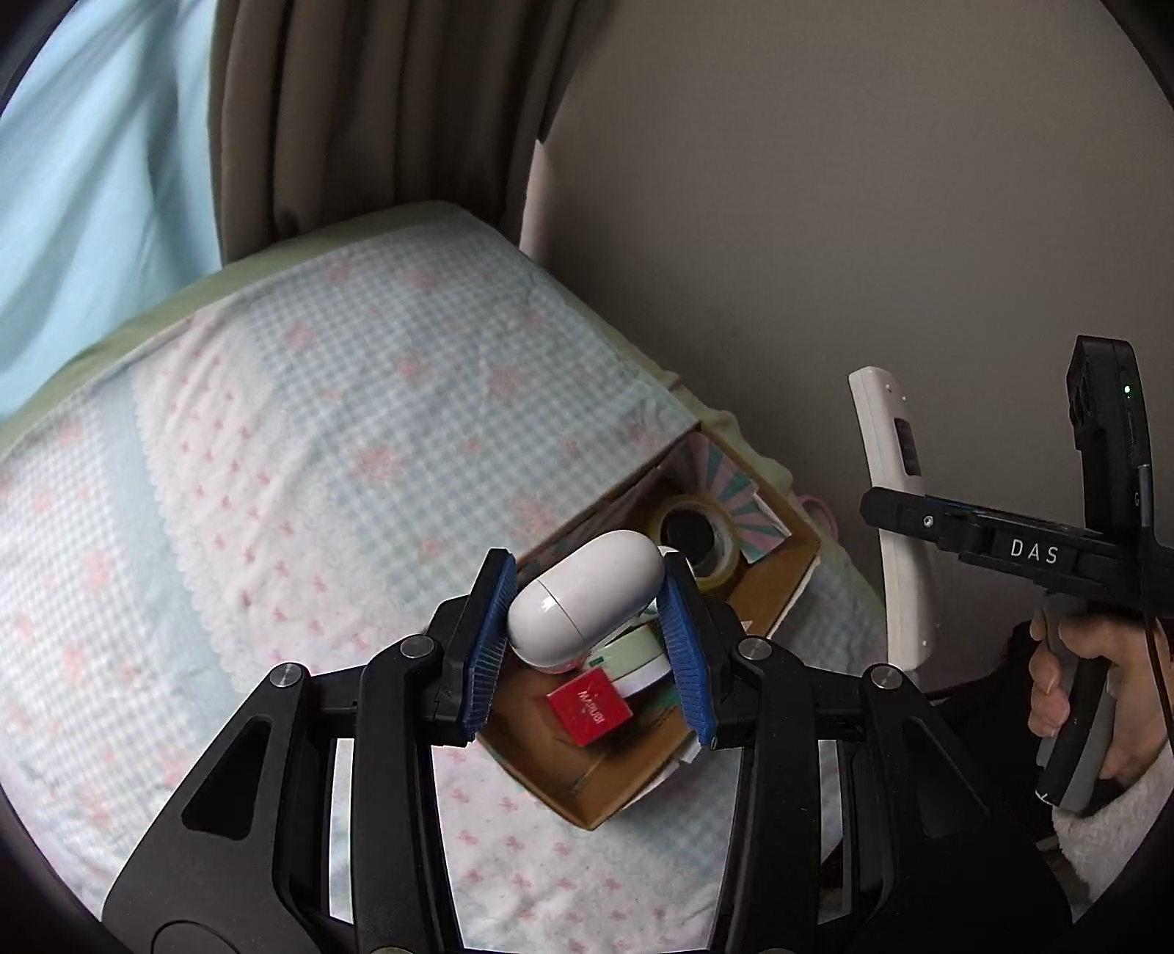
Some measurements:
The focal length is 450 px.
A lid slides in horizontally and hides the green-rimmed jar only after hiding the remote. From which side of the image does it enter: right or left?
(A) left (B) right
(B)
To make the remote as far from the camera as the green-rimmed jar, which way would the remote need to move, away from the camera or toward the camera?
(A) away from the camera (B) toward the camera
(A)
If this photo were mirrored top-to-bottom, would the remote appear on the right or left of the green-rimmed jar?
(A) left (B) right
(B)
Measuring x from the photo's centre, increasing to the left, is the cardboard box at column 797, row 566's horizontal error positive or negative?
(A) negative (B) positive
(A)
